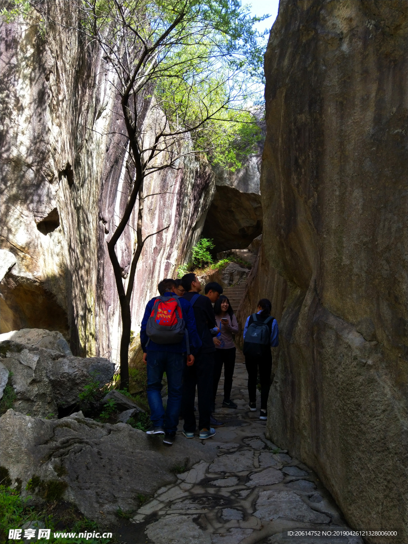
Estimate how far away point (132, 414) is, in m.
5.227
